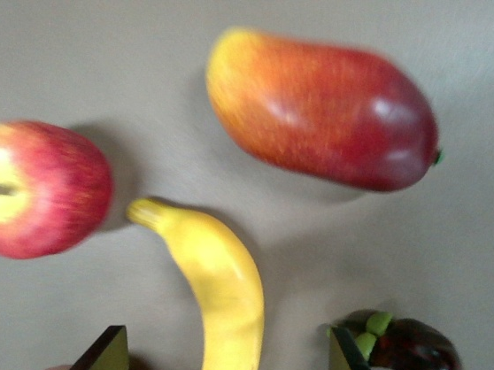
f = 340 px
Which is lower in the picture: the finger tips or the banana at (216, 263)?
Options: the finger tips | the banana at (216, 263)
the finger tips

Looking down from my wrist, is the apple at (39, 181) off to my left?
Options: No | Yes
Yes

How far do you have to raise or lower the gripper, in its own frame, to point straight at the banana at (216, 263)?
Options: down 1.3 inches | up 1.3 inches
up 1.3 inches

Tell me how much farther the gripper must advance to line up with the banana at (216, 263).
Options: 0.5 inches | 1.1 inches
1.1 inches

